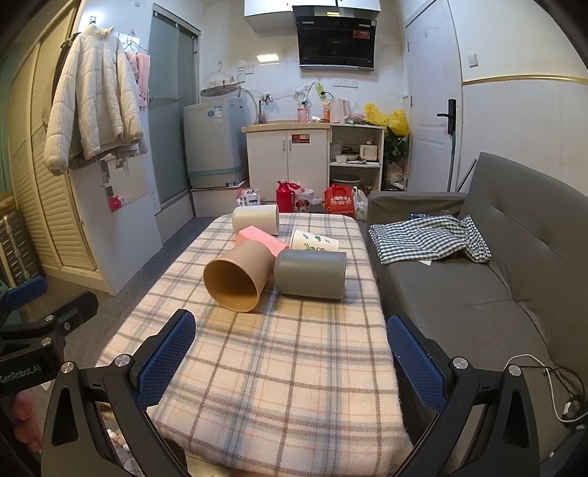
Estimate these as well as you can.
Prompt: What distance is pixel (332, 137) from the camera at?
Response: 1.967 m

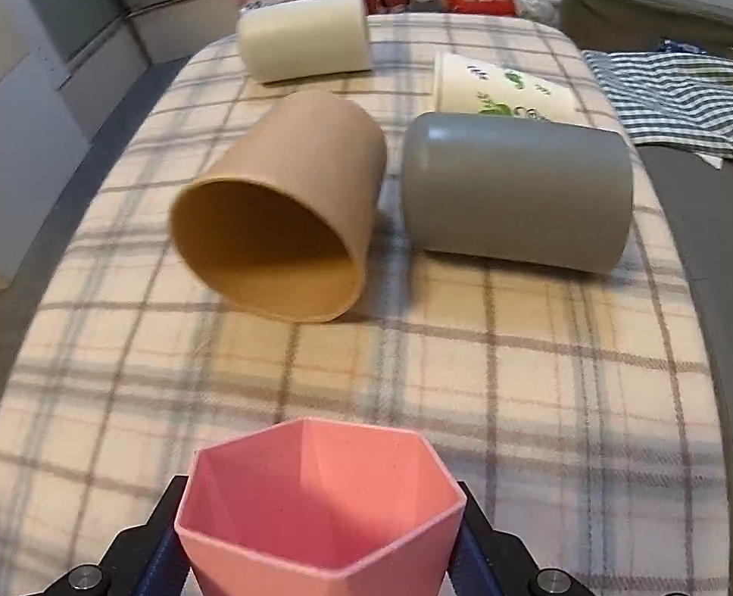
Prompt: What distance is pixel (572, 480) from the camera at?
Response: 0.168 m

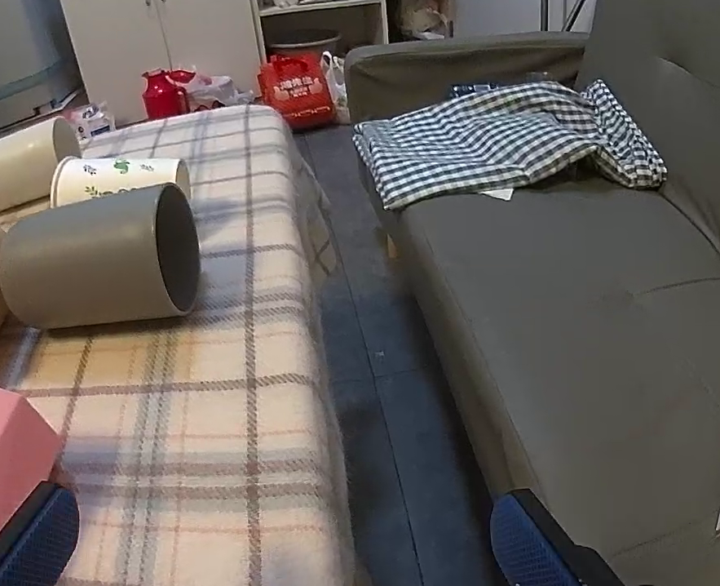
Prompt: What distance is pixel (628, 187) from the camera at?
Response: 0.772 m

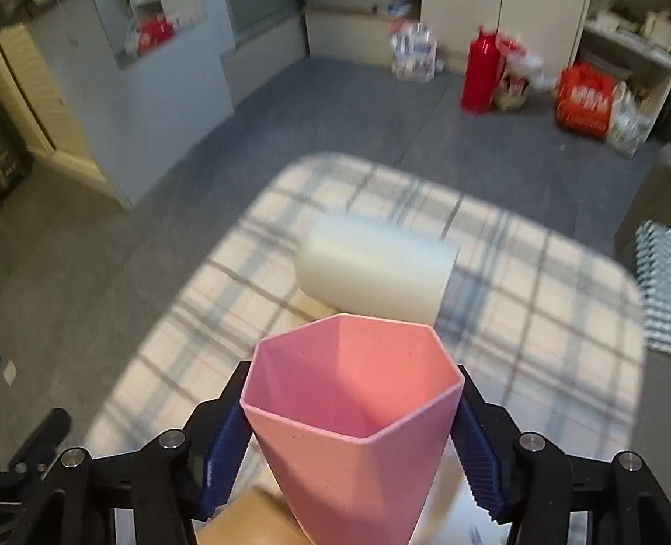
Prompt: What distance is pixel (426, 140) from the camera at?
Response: 1.182 m

